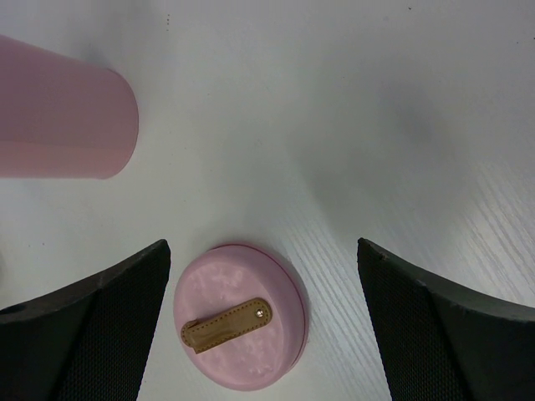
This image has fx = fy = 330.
The true width of the tan-brown handle seen at (252, 315) is 1.9 cm.
